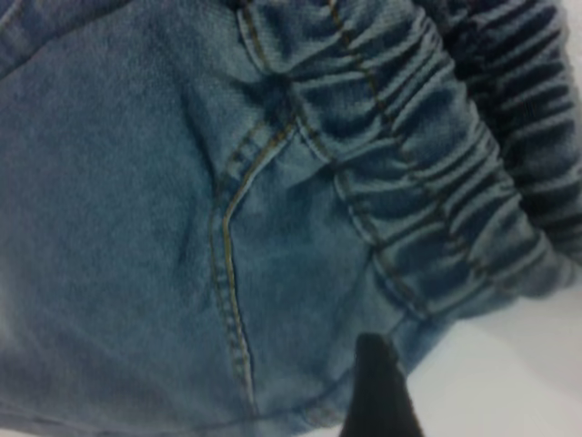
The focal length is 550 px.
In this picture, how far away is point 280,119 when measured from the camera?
0.484 feet

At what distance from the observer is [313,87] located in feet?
0.457

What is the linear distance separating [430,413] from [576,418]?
0.051 metres

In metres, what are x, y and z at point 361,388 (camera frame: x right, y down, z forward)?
(0.013, 0.029, 0.098)

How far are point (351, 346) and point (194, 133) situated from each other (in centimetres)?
8.6

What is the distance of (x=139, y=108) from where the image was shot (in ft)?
0.553

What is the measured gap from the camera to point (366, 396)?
0.311 ft

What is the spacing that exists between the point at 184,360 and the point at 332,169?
4.37 inches

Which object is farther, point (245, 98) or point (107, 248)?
point (107, 248)

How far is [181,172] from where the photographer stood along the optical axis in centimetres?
17.6

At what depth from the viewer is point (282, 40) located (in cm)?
13.3

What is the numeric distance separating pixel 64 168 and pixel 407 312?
0.129m

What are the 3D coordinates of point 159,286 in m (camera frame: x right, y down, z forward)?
(-0.046, 0.023, 0.204)

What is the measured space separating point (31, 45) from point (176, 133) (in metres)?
0.057

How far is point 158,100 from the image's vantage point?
164 millimetres

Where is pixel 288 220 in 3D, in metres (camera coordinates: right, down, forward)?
(0.001, -0.001, 0.169)

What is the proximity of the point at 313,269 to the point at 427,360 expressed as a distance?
0.062 meters

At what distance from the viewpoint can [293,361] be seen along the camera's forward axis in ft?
0.649

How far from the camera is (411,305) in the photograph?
0.168 m
